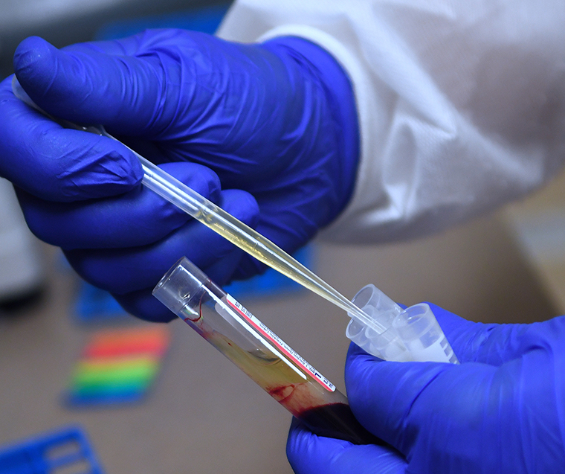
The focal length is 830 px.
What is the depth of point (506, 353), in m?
0.27
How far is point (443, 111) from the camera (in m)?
0.35
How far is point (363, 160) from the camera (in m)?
0.37
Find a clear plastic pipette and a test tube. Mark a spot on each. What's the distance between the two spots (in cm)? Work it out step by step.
Clear plastic pipette: at (223, 222), depth ≈ 28.4 cm
Test tube: at (258, 353), depth ≈ 26.5 cm
Gap across the image ≈ 4.4 cm
Depth gap = 28.4 − 26.5 = 1.9 cm
Total distance = √(gap across the image² + depth gap²) = √(4.4² + 1.9²) = 4.8 cm
